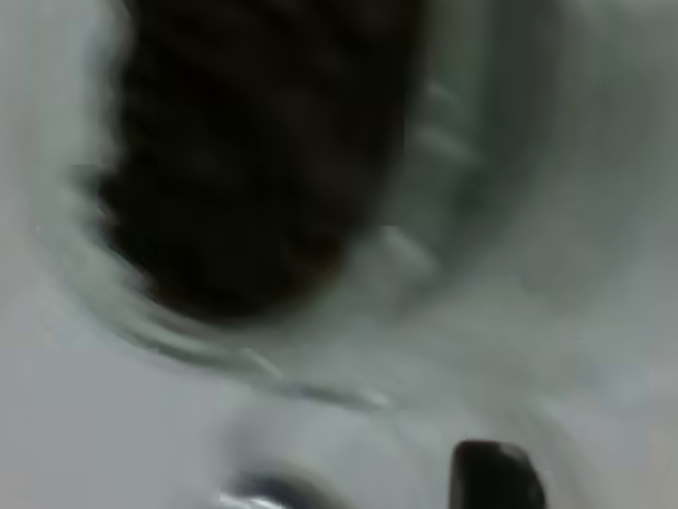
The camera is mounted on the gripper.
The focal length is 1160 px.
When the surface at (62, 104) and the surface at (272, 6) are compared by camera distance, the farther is the surface at (62, 104).
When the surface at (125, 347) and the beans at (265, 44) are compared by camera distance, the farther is the surface at (125, 347).
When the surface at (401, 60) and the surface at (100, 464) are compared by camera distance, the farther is the surface at (100, 464).
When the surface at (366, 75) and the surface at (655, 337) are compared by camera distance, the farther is the surface at (655, 337).
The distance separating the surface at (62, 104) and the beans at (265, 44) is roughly 15.9 centimeters.
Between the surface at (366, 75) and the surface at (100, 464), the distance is 17.2 centimeters.
